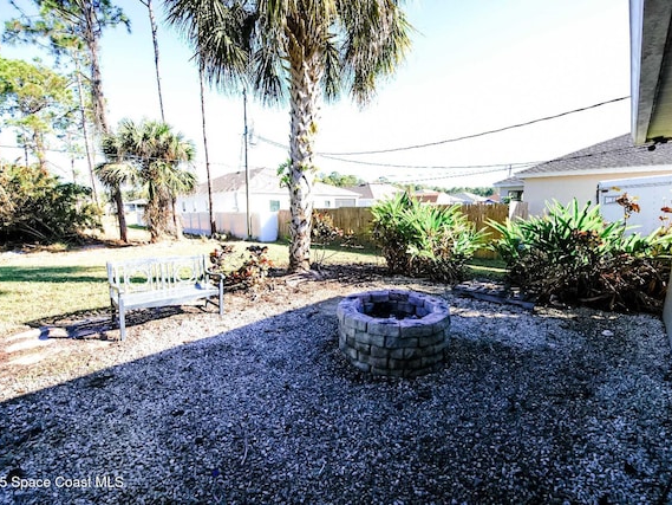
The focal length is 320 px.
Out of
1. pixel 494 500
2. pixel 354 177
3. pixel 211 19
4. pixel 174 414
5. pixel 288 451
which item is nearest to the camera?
pixel 494 500

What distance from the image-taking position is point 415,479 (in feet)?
6.62

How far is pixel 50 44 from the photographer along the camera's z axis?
60.7 ft

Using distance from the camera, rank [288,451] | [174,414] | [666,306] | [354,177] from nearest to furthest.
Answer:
1. [288,451]
2. [174,414]
3. [666,306]
4. [354,177]

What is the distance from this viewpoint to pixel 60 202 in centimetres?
1383

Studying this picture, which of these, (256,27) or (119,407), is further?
(256,27)

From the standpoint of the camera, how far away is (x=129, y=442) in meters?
2.39

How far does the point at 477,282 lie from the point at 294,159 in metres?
4.89

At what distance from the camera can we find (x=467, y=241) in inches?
293

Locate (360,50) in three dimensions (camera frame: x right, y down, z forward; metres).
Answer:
(0.54, -4.32, 6.76)

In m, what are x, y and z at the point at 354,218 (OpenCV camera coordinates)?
(0.86, -1.53, 14.05)

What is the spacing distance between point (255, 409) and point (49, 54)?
92.2 feet

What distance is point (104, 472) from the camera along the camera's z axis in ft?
6.95

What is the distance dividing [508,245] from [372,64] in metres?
5.10

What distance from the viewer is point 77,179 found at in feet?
108

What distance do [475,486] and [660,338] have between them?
399 cm

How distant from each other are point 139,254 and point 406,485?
12.0 metres

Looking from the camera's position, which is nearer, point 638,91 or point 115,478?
point 115,478

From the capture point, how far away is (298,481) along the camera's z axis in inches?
79.7

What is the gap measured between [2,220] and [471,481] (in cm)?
1789

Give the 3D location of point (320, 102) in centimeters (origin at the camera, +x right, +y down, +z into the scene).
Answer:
(-34, -346, 730)

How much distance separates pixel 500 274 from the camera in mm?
7941

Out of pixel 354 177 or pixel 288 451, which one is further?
pixel 354 177
